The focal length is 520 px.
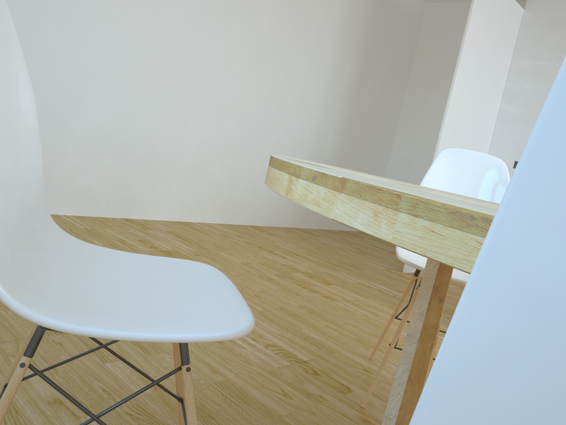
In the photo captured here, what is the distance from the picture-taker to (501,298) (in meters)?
0.19

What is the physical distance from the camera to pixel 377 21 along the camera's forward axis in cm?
523

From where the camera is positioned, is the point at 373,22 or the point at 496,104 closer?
the point at 496,104

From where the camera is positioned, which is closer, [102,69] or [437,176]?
[437,176]

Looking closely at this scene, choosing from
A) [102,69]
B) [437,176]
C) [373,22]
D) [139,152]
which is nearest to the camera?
[437,176]

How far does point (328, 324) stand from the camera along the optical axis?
244cm

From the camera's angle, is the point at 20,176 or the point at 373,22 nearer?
the point at 20,176

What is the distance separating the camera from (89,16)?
3171mm

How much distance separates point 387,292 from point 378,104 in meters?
2.86

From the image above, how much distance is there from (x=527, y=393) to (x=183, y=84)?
3823 millimetres

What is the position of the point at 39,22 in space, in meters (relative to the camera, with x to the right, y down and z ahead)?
(-1.42, -1.10, 2.98)

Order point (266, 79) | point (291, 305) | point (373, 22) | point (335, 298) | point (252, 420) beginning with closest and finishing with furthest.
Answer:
point (252, 420), point (291, 305), point (335, 298), point (266, 79), point (373, 22)

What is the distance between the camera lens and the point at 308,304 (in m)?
2.67

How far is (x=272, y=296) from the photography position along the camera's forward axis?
2678 millimetres

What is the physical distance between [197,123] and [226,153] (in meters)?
0.40

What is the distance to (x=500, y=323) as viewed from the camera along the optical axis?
193 mm

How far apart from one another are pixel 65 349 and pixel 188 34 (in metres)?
2.68

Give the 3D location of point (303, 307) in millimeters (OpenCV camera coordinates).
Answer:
(103, 467, 2602)

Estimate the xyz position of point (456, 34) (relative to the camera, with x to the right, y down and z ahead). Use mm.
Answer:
(1886, -1935, 5558)

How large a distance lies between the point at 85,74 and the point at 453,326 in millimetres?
3433

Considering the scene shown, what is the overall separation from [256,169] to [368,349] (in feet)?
8.40

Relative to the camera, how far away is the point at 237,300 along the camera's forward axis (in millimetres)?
929

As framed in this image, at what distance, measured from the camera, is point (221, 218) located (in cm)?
439
